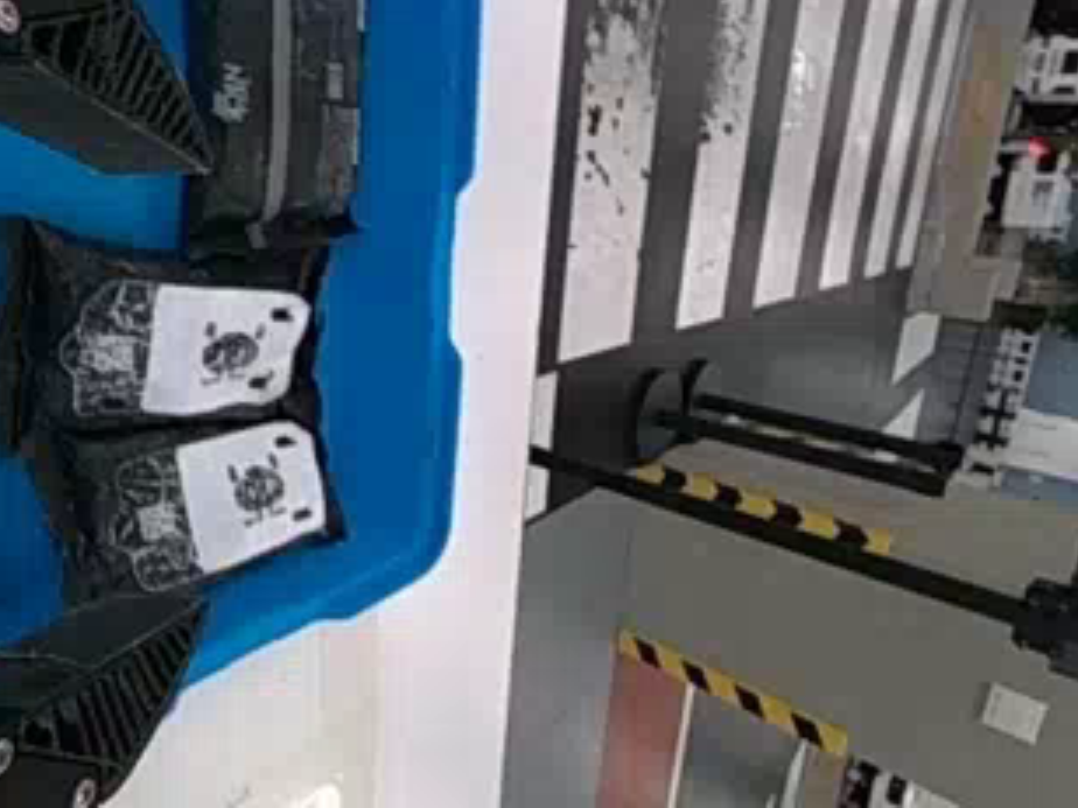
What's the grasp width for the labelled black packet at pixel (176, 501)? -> About 64 mm
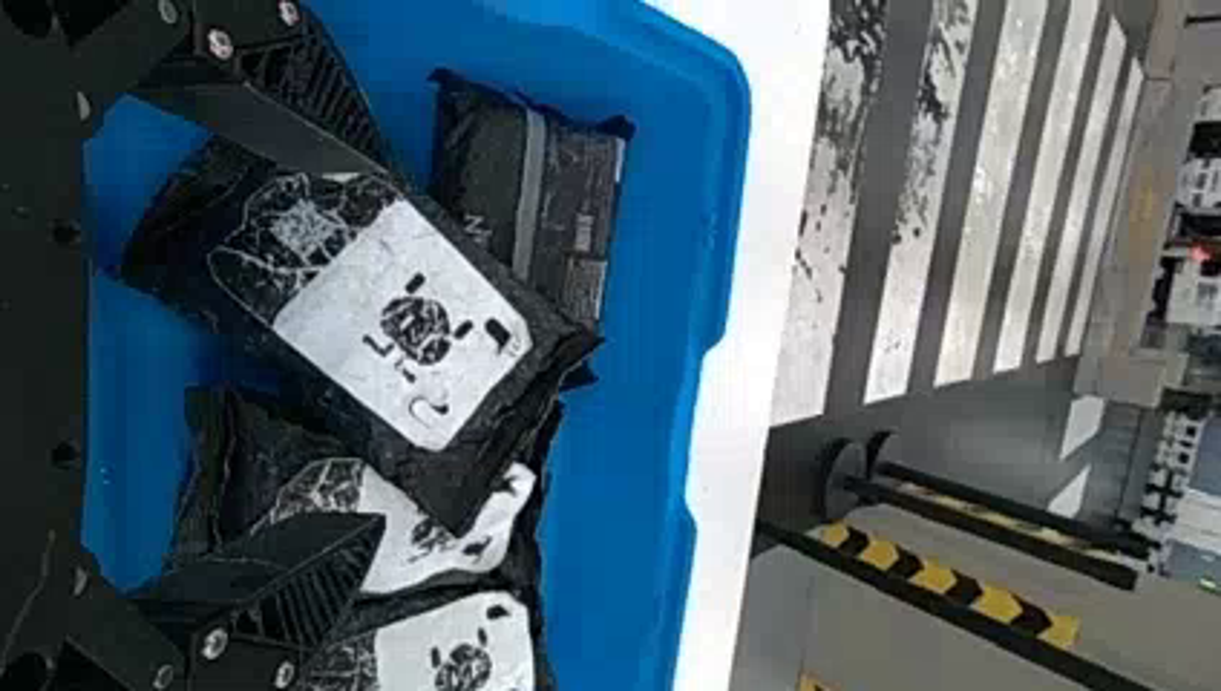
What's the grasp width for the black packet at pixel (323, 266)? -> About 73 mm
